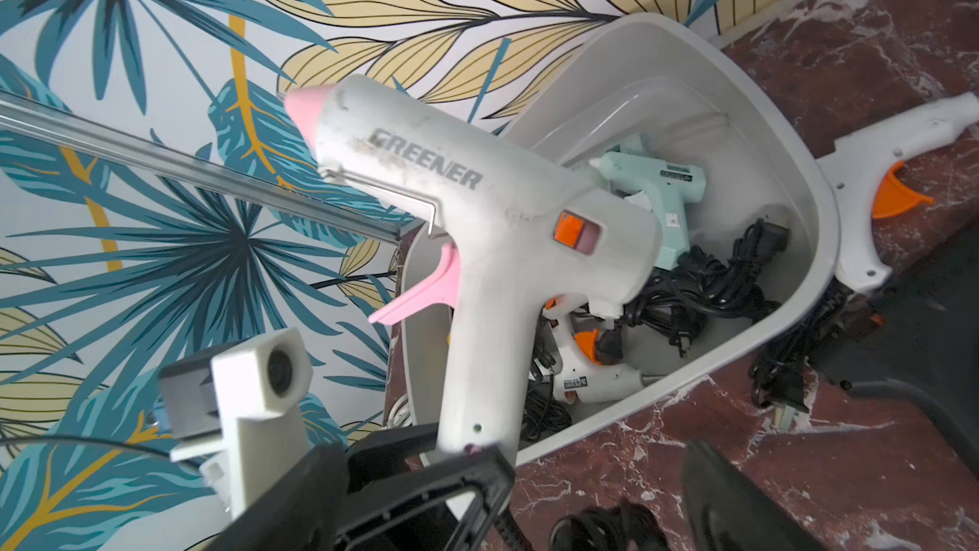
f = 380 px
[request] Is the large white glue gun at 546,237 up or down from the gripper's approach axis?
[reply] You'd move up.
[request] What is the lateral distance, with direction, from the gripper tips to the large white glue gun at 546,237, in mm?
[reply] 13 mm right, approximately.
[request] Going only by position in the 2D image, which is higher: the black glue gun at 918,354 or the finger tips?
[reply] In the 2D image, the black glue gun at 918,354 appears higher than the finger tips.
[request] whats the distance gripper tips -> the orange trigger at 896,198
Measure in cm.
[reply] That's about 32.8 cm.
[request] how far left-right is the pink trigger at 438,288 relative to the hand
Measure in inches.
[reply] That's 1.3 in left.
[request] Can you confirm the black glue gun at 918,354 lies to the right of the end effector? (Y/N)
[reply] Y
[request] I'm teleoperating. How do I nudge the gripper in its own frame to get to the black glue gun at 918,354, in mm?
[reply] You'd move 242 mm right, 64 mm down and 113 mm forward.
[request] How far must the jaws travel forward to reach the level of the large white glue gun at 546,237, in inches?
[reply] Close to 2.6 in.
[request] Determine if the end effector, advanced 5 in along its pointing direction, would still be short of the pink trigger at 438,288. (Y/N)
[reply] N
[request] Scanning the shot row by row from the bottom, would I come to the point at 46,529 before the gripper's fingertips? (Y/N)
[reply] Y.
